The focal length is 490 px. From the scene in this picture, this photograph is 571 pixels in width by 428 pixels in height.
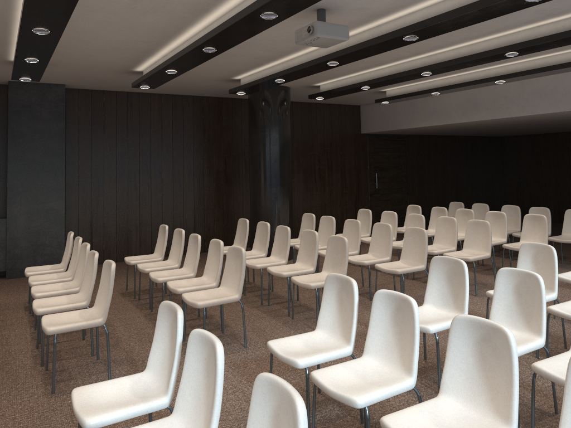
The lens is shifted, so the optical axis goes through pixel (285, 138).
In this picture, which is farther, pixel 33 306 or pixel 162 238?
pixel 162 238

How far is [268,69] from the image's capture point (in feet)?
23.9

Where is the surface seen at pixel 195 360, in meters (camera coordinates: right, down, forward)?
(-0.44, 1.08, 2.38)

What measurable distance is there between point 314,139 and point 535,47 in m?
6.40

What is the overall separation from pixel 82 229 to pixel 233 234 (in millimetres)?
2929

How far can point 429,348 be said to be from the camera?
4.44 m

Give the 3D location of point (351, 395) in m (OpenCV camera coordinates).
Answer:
(0.34, 1.34, 2.56)

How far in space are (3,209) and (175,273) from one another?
4.10 metres

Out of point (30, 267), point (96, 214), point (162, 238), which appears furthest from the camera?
point (96, 214)

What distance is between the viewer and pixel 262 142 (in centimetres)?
876

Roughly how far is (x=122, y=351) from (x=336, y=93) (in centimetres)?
536

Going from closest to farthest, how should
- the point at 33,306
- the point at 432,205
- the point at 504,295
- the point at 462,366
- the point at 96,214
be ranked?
the point at 462,366 → the point at 504,295 → the point at 33,306 → the point at 96,214 → the point at 432,205

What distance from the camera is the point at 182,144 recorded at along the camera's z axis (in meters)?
9.68

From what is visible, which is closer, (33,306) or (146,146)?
(33,306)

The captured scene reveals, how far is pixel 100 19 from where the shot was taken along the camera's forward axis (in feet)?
15.6

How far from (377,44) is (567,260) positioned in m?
5.82

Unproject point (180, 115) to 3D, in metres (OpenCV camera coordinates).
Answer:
(-2.08, -0.46, 9.70)

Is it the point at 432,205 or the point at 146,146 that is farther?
the point at 432,205

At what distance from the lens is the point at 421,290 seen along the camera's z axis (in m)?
6.48

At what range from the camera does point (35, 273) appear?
5.87m

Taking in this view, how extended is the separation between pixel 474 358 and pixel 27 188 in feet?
24.6

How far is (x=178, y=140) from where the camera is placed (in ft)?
31.6

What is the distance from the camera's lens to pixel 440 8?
4.46m
